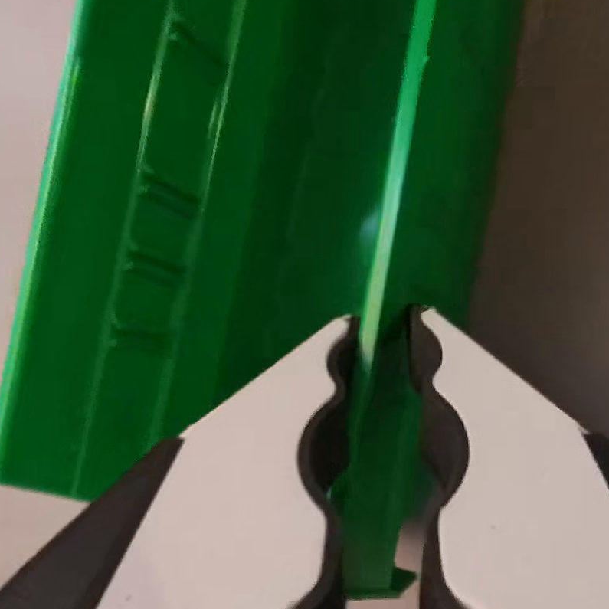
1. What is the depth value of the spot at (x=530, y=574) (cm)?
about 6.6cm
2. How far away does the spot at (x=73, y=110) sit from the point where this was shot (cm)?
about 18.2cm
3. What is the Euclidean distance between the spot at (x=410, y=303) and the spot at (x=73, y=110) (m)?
about 0.107m
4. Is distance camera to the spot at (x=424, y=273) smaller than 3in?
no
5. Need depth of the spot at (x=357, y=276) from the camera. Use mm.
about 226mm
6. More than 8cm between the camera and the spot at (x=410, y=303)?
yes
